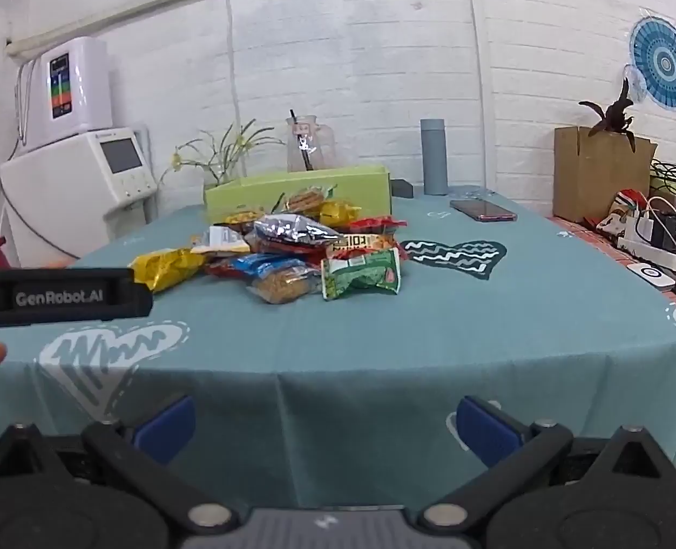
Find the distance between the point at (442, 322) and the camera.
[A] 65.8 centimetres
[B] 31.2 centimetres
B
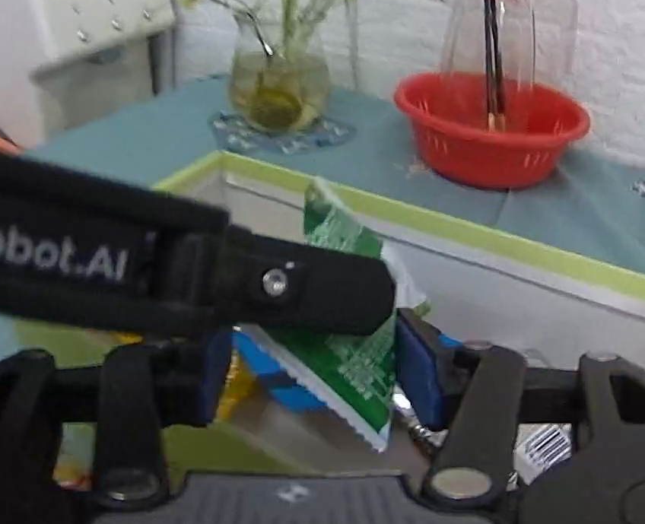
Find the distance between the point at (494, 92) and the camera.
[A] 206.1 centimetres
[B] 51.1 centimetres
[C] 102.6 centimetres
B
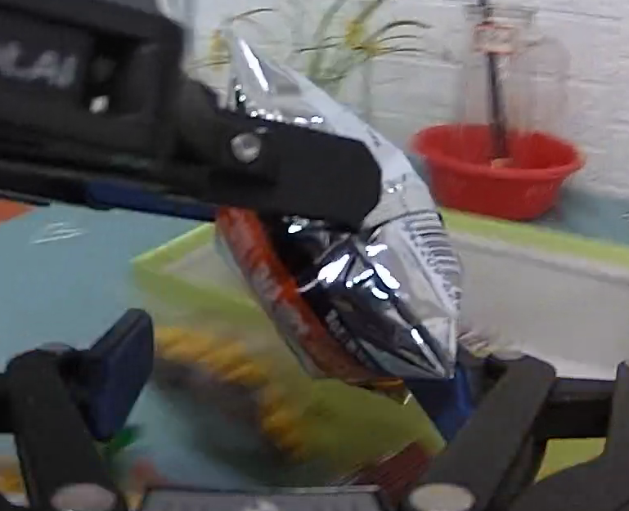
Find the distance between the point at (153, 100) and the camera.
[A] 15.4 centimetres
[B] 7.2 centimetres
B
